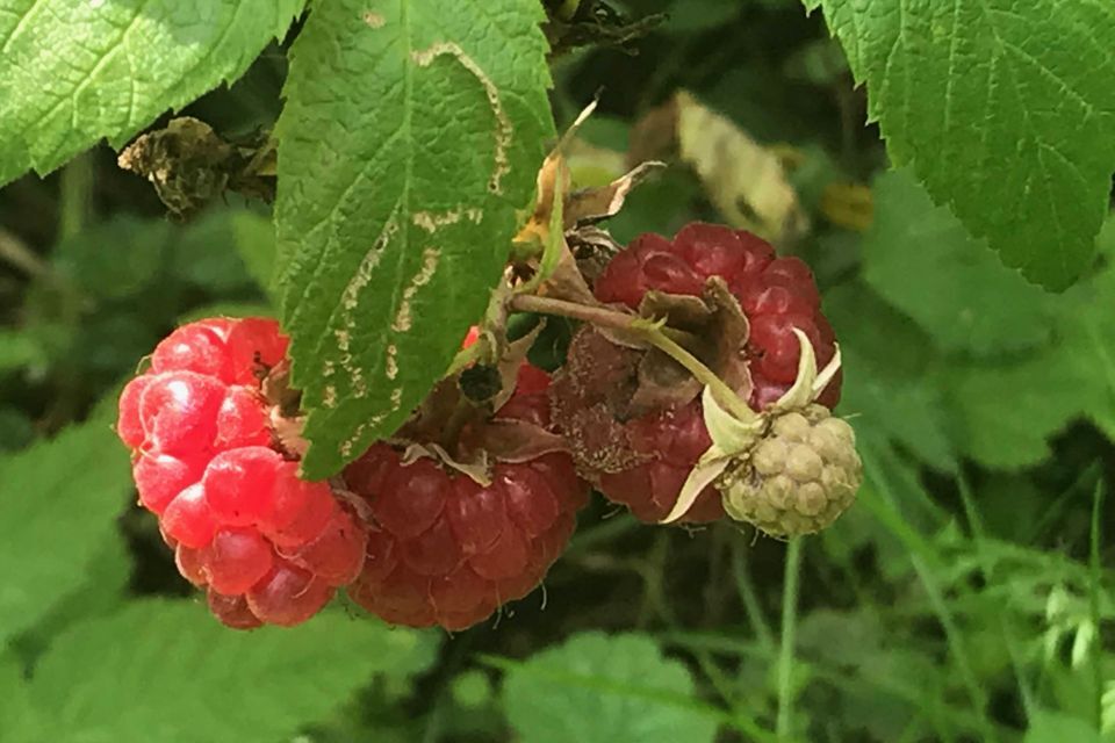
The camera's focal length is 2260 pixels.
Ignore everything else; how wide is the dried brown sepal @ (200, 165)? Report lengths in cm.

0.6 cm or so.

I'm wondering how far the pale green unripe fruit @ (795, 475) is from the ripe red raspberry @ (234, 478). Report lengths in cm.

Straight line: 3.8 cm.

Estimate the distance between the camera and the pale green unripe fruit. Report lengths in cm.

Approximately 14.7 cm.

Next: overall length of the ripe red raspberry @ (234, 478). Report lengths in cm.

Looks like 2.2 cm.

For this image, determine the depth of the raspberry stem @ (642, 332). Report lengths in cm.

15.3 cm or so.

